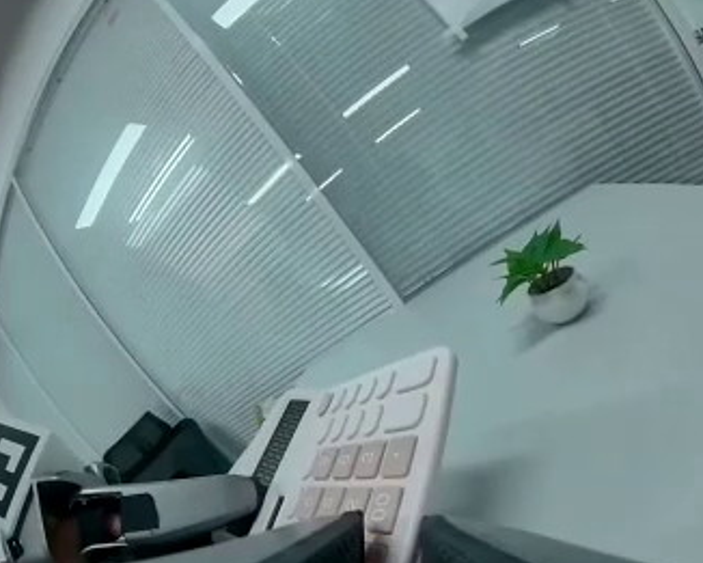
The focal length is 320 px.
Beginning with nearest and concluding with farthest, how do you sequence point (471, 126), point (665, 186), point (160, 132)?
point (665, 186) < point (471, 126) < point (160, 132)

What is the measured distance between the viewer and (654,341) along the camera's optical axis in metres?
0.190

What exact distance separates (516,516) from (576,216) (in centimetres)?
63.6

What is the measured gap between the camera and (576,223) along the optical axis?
1.805 ft

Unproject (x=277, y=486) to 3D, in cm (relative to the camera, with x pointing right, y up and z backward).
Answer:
(-4.5, -11.3, -15.9)

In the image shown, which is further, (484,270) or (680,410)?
(484,270)

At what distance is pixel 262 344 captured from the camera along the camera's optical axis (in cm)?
112.6

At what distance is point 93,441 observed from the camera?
1690mm

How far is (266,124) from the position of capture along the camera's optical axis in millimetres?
926

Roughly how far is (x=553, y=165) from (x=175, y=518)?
1003mm

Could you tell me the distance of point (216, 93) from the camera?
3.176 ft

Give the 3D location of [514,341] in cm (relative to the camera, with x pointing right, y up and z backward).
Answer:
(18.7, -6.4, -34.1)

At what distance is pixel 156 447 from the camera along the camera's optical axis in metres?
1.181

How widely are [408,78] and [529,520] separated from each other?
0.976 meters

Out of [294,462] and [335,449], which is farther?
[294,462]

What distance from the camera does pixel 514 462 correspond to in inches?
7.53

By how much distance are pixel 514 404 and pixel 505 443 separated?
4.5cm
